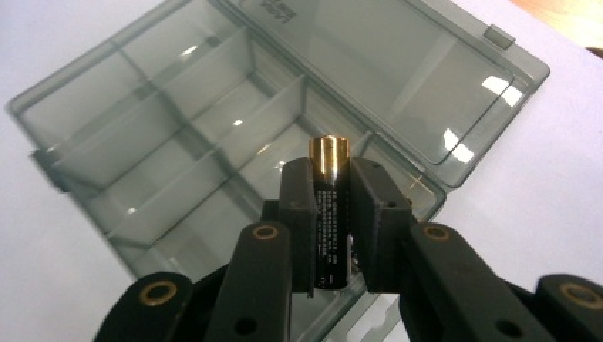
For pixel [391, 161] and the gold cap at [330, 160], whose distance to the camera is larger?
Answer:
pixel [391, 161]
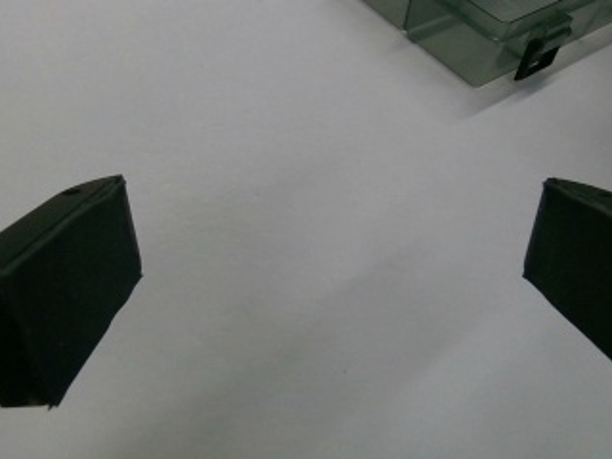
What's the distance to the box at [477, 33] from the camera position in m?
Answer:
0.216
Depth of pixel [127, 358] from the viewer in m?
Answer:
0.148
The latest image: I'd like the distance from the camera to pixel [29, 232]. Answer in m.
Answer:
0.067
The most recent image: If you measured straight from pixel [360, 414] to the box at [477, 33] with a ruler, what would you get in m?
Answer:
0.195
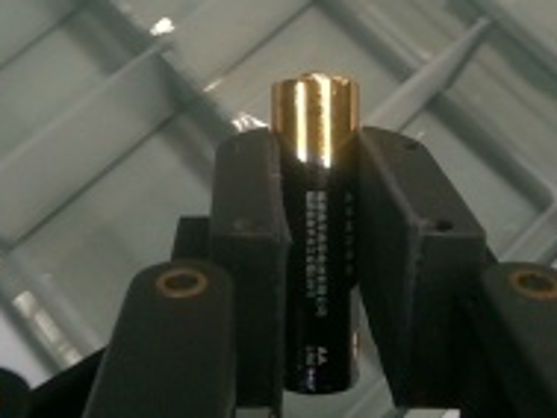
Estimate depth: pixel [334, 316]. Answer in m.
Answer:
0.092
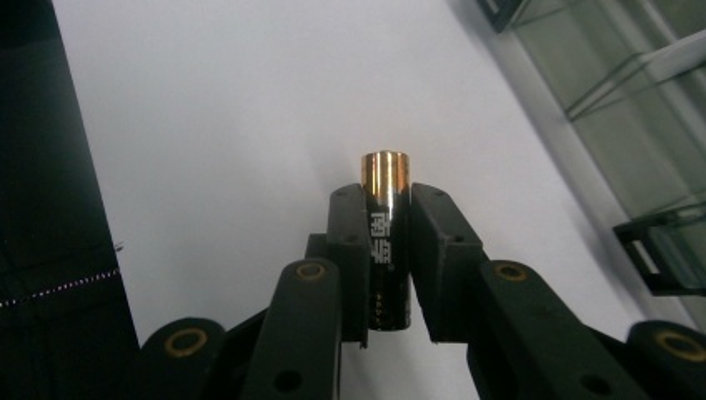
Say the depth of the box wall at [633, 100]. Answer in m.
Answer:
0.114
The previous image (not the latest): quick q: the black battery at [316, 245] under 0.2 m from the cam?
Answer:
Yes
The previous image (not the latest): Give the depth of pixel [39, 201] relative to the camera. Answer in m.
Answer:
0.167
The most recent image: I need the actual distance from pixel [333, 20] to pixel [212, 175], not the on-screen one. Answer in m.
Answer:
0.087
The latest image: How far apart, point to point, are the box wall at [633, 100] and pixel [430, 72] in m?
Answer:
0.073
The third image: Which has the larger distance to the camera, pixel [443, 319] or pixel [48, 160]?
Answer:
pixel [48, 160]
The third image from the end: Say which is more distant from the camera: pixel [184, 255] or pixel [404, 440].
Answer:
pixel [184, 255]
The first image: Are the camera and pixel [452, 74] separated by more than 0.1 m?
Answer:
Yes
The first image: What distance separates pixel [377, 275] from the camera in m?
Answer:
0.076
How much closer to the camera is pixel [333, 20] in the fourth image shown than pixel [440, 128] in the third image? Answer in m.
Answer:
0.027
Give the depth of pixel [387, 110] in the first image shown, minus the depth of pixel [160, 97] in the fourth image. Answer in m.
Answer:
0.055
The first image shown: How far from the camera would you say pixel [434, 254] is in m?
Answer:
0.063
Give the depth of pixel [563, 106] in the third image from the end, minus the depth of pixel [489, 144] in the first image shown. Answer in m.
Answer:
0.031
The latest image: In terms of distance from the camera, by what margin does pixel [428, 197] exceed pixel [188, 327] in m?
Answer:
0.033
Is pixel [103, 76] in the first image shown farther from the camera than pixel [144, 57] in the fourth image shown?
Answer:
Yes
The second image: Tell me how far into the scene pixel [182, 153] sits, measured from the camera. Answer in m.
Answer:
0.202
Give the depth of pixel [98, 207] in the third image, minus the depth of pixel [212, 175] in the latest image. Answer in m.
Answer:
0.036
